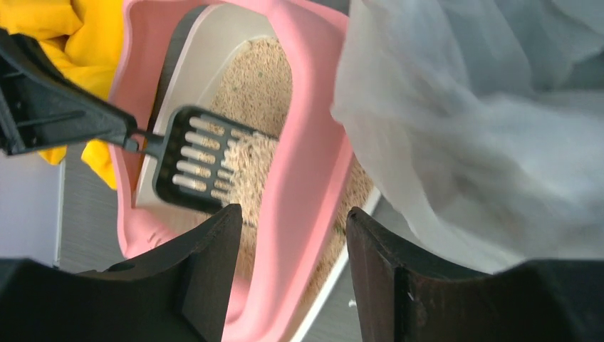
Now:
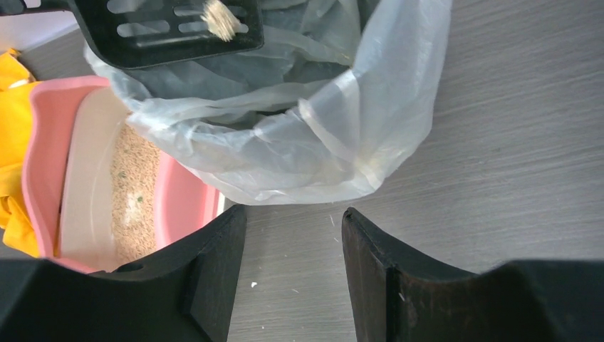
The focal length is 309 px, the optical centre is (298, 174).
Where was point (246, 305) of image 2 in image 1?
[334, 323]
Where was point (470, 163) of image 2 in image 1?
out of view
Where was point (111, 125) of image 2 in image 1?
[225, 50]
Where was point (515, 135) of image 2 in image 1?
out of view
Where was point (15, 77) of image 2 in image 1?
out of view
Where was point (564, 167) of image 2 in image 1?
out of view
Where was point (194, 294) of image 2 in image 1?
on the gripper
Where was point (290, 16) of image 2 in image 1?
out of view
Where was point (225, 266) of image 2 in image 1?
on the gripper
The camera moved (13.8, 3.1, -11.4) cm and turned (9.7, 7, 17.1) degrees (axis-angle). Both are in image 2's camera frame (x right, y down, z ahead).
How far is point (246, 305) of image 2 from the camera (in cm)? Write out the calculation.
Match in image 1: (334, 323)
Lens distortion: small
Without the rotation = (334, 323) rotated by (-9.7, -7, -17.1) degrees = (352, 376)
Shift in x = 352 − 246 = 106 px
Pixels from centre = 352 − 298 = 54 px
Depth = (focal length × move right − pixels from centre × move ahead) / shift = (309 × 13.8 − 54 × (-11.4)) / 106 = (4264.2 − (-615.6)) / 106 = 4879.8 / 106 = 46.0 cm
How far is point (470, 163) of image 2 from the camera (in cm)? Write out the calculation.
Match in image 1: out of view, so can't triangulate
Estimated depth ≈ 37.8 cm
